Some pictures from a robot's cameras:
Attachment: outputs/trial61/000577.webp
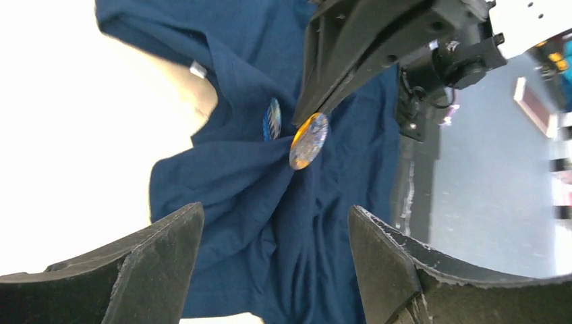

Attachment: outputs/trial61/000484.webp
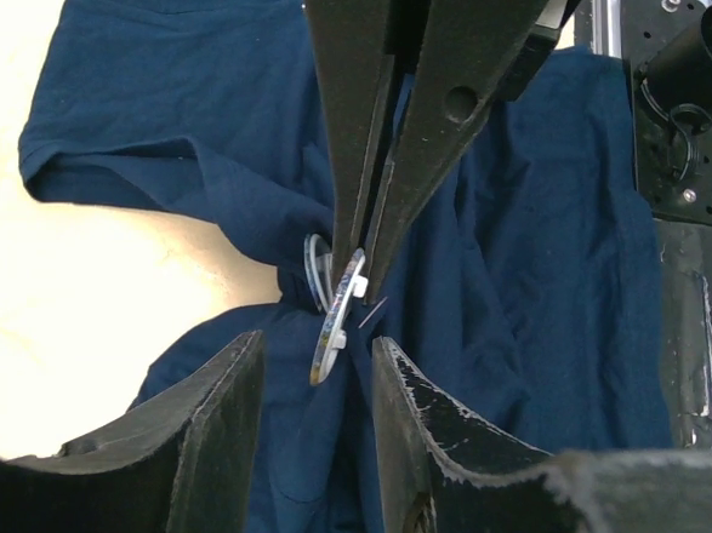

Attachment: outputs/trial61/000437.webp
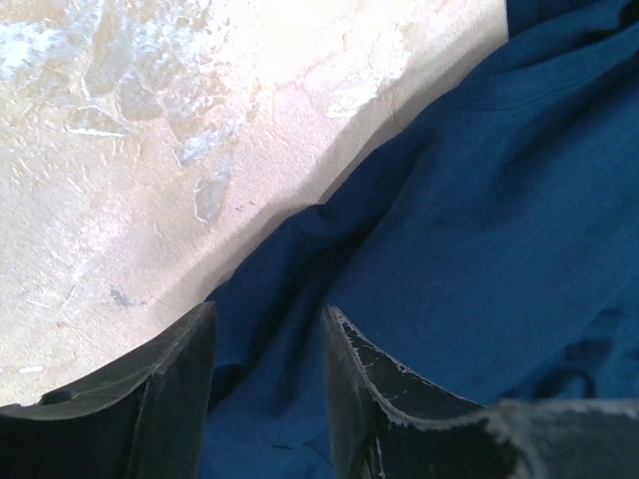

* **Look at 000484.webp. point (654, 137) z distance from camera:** 37.2cm
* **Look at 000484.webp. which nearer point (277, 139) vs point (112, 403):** point (112, 403)
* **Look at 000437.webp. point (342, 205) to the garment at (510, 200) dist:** 7.8cm
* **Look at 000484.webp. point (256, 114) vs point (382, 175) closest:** point (382, 175)
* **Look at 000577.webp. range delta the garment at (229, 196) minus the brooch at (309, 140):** 6.1cm
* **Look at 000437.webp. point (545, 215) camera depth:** 21.0cm
